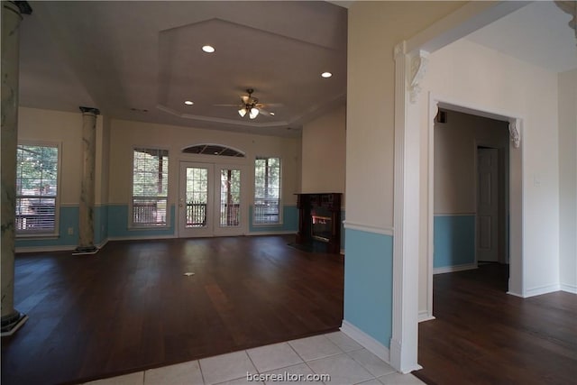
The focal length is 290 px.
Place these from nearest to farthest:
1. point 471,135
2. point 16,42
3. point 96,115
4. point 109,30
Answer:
1. point 16,42
2. point 109,30
3. point 471,135
4. point 96,115

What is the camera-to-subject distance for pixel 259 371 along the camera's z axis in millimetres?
1920

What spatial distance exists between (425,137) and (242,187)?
6.19m

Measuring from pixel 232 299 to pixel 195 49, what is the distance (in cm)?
305

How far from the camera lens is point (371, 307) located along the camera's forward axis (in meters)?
2.22

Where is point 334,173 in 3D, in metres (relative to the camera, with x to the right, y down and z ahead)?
(0.95, -0.39, 6.07)

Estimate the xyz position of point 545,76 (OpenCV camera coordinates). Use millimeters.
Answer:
(3325, -1502, 3771)

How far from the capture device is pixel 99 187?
6188 millimetres

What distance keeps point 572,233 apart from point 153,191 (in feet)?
25.8

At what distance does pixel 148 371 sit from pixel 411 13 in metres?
2.95

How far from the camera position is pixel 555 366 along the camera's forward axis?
2037 millimetres

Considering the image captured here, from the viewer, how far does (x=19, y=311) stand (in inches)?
111

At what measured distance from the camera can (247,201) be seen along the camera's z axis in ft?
27.5

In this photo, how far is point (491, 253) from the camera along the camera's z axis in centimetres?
519

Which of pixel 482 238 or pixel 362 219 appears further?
pixel 482 238

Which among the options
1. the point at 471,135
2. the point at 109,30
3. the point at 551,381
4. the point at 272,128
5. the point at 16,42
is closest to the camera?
the point at 551,381

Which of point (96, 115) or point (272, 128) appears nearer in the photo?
point (96, 115)

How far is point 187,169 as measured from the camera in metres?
7.69

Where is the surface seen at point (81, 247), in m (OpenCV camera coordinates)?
(-4.02, 1.07, 5.67)

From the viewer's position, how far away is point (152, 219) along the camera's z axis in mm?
7348

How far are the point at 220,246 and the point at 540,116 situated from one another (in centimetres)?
588

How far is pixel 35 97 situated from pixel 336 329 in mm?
6367

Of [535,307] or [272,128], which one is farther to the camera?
[272,128]
